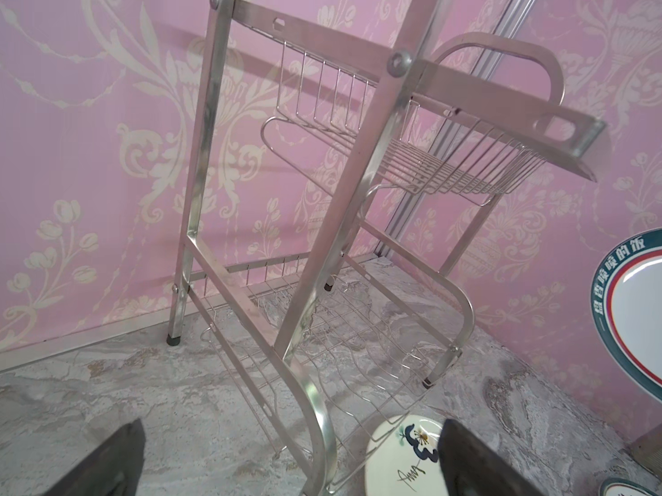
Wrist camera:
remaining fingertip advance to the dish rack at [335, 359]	0.283m
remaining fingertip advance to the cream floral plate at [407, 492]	0.124m
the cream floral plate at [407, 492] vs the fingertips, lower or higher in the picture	lower
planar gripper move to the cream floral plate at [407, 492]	0.126m to the right / 0.261m down
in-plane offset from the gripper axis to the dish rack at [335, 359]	0.070m to the right / 0.235m down
